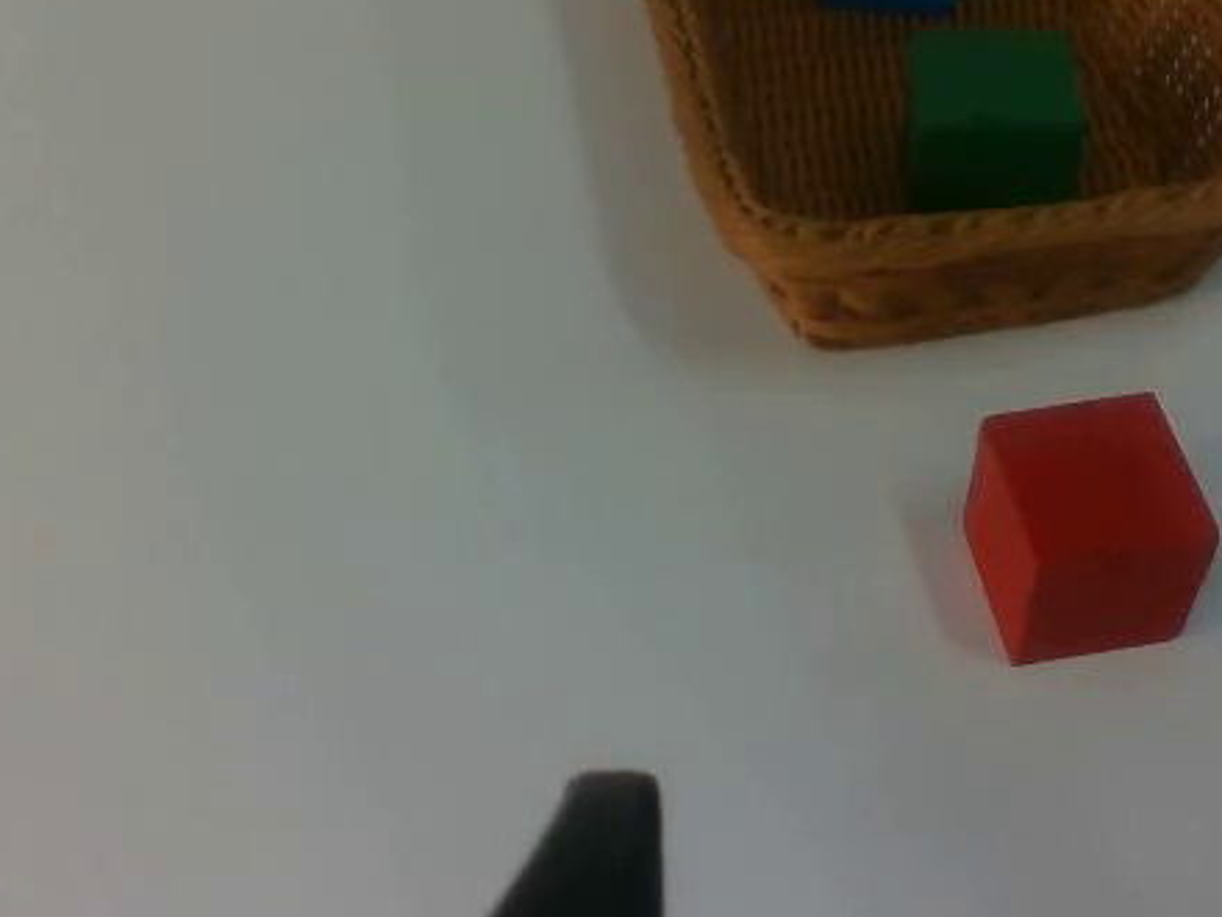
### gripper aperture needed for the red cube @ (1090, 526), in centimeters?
6.8 centimeters

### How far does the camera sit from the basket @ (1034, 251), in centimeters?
48.3 centimeters

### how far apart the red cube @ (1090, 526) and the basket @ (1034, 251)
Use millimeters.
91 millimeters

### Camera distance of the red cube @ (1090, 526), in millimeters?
432 millimeters

